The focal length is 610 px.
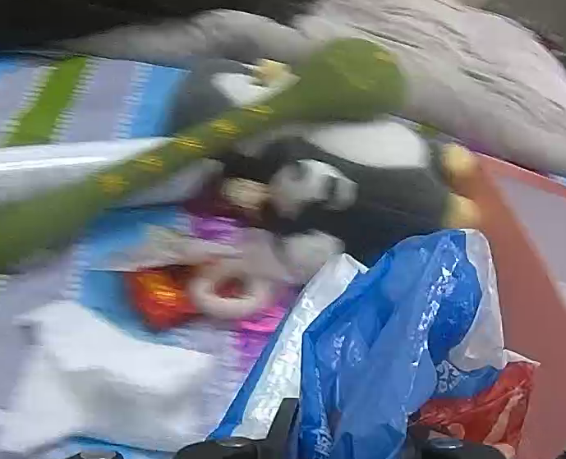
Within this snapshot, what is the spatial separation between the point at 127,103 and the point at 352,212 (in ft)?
0.974

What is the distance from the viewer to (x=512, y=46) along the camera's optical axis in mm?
1406

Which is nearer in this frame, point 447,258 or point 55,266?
point 447,258

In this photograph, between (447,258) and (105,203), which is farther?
(105,203)

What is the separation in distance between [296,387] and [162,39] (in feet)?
2.188

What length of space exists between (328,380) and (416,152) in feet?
1.621

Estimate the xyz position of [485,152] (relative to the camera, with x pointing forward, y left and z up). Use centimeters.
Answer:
(89.6, -30.4, 12.1)

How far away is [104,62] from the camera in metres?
0.704

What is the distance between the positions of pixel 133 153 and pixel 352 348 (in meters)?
0.393

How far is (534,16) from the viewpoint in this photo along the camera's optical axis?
2.180 metres

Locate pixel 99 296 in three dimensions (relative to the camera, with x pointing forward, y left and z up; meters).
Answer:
(0.433, 0.134, -0.047)

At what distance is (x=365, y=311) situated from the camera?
15.0cm

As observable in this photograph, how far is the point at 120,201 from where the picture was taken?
47.5cm

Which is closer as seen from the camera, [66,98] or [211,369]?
[211,369]

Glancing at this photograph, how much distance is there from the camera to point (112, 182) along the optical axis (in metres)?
0.466

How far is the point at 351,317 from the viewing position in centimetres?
15.1

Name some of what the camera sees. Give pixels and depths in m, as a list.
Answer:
- crumpled blue plastic bag (383,346): 0.139 m
- white roll (38,166): 0.459 m
- long green plush (194,149): 0.506 m
- red wrapper (161,289): 0.439 m
- white cloth (112,372): 0.337 m
- panda plush (342,182): 0.528 m

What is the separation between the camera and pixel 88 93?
2.136ft
